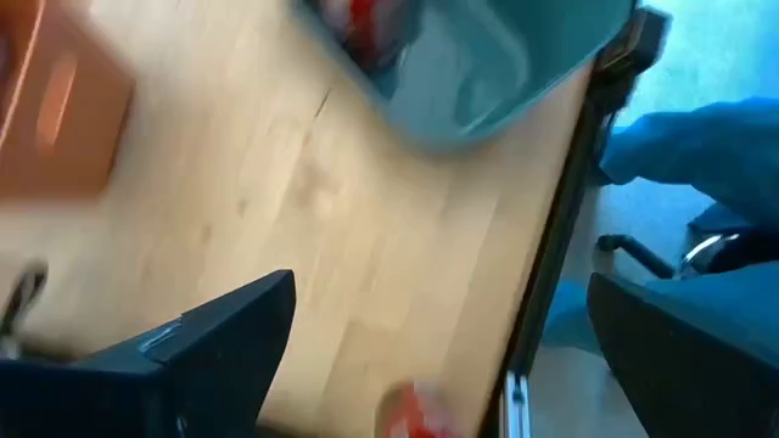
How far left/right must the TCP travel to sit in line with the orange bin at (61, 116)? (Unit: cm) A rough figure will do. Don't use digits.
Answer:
Left by twenty-five centimetres.
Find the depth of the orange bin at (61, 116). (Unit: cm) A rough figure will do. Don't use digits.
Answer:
Twenty-eight centimetres.
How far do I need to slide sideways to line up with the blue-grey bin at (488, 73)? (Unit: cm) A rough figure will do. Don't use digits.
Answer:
Right by eight centimetres.
